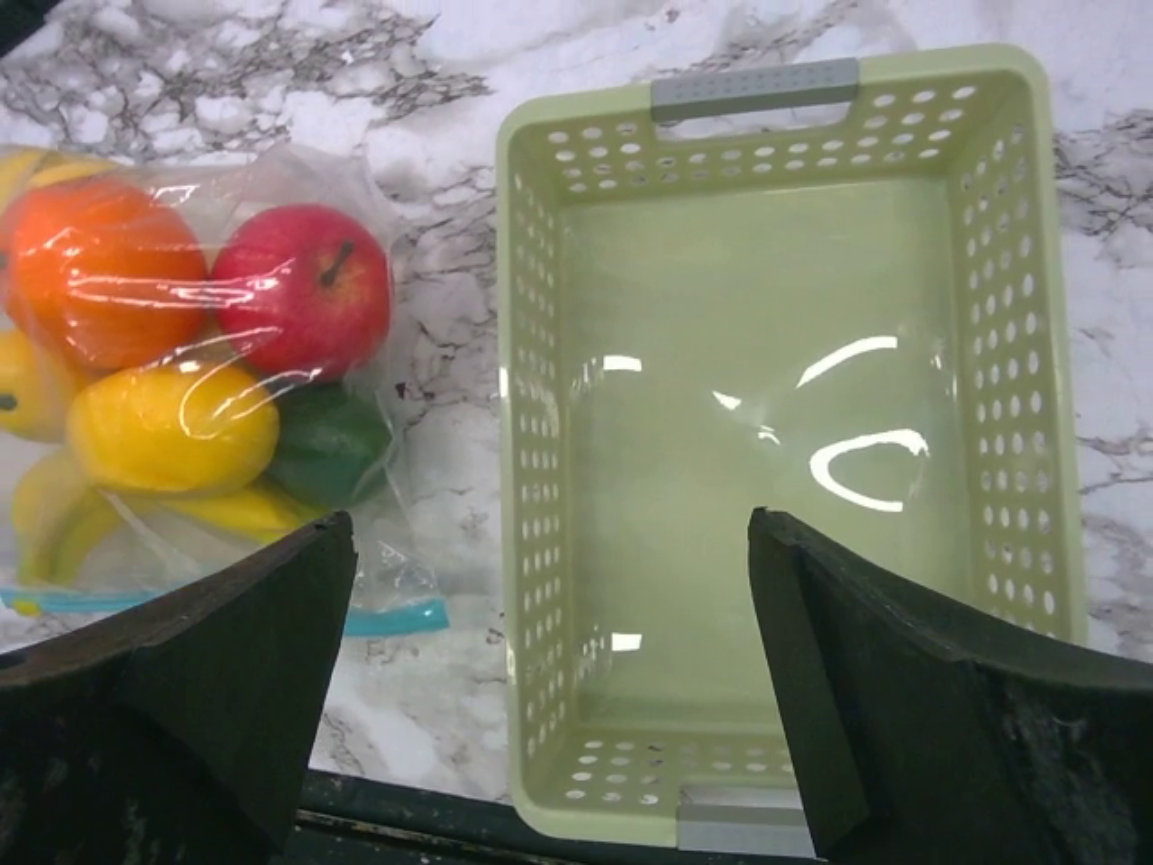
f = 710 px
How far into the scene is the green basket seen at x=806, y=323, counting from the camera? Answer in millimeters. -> I'd estimate 344 mm.
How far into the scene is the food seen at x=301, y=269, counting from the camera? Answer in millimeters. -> I'd estimate 284 mm.
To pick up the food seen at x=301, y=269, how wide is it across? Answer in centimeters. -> My estimate is 6.3 cm.
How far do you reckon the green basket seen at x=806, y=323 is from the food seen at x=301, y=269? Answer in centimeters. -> That's roughly 23.1 cm.
